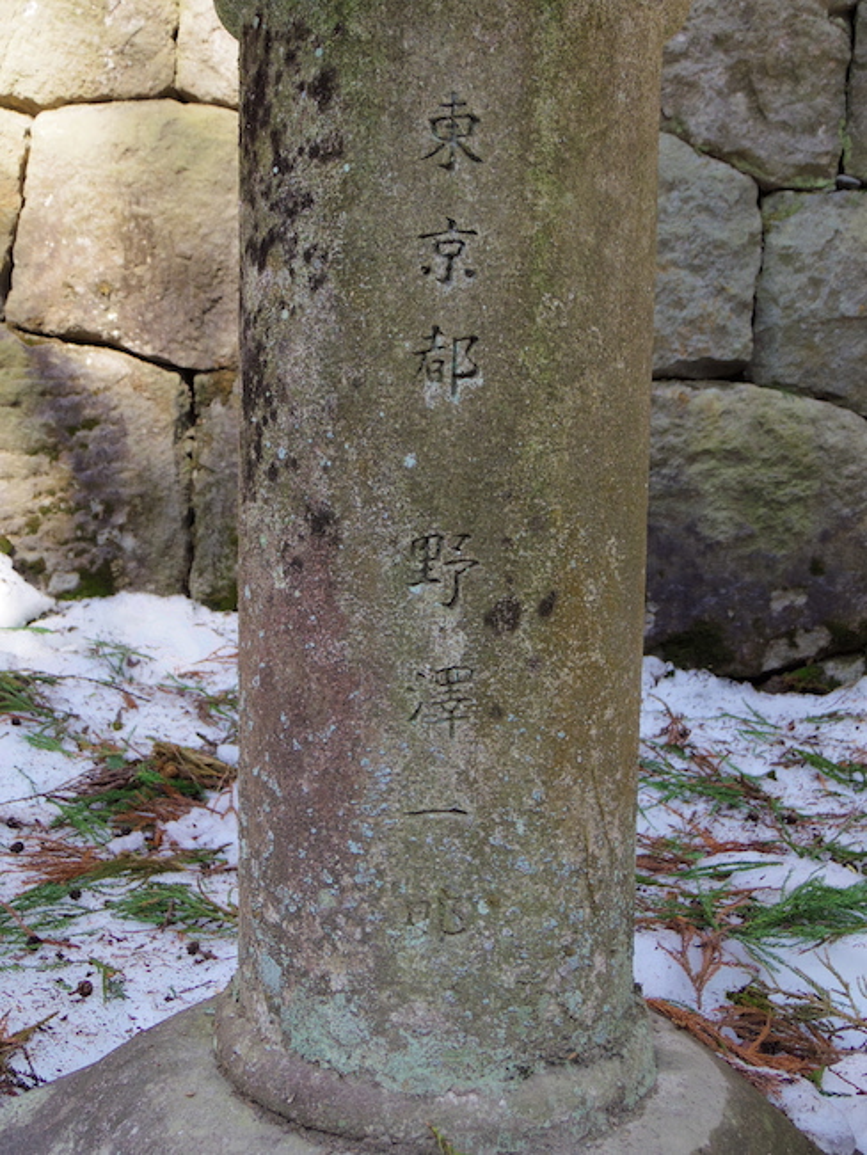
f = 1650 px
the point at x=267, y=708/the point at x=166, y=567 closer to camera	the point at x=267, y=708
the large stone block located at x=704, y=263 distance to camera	2.86 metres
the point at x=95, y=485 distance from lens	2.87 metres
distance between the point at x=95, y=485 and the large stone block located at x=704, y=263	1.13 metres
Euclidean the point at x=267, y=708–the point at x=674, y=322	1.40 metres
